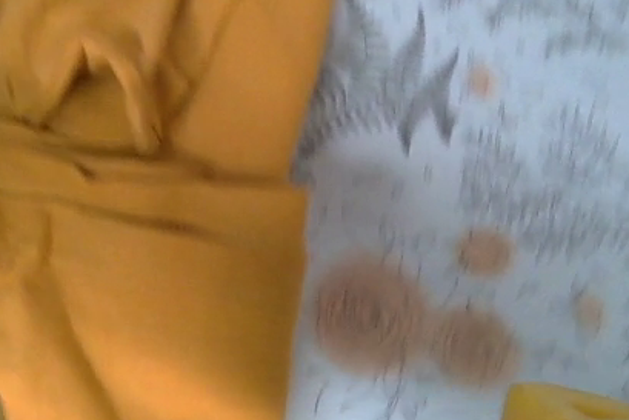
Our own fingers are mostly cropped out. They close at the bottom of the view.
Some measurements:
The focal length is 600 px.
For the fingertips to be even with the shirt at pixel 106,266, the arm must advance 10 cm.
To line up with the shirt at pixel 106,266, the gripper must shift left.
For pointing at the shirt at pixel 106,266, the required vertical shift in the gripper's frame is down.
